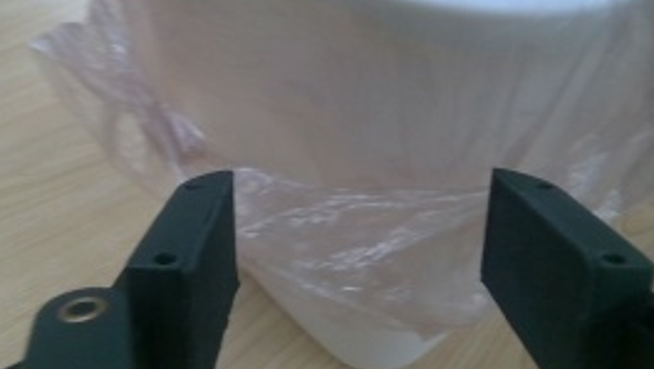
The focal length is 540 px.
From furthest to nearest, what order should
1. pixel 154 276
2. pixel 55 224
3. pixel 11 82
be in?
pixel 11 82, pixel 55 224, pixel 154 276

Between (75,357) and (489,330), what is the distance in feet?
0.620

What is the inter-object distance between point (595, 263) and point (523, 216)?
1.9 centimetres

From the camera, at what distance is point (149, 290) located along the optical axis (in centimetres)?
7.0

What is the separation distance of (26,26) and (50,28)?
0.017m

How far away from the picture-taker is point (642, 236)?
260 millimetres

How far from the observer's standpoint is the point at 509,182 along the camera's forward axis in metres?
0.098

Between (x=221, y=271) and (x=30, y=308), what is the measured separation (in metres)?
0.163

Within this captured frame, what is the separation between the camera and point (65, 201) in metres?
0.249

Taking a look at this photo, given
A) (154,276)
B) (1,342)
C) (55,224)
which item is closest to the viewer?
(154,276)

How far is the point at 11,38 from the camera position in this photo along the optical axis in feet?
1.112

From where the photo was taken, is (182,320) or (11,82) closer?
(182,320)

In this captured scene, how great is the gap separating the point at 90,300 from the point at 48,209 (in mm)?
204

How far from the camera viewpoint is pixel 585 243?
0.076m

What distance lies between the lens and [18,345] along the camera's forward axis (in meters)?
0.199

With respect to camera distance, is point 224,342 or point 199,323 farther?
point 224,342

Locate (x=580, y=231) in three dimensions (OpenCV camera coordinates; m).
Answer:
(0.037, 0.007, 0.080)

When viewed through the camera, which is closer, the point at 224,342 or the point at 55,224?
the point at 224,342

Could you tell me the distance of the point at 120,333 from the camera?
0.061 meters

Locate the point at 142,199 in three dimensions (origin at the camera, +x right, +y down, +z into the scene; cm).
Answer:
(-8.8, 0.7, 25.3)

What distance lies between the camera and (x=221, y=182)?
0.100 m

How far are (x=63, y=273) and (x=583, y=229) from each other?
208mm

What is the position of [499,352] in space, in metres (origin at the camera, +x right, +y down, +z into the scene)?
(0.066, 0.065, 0.211)
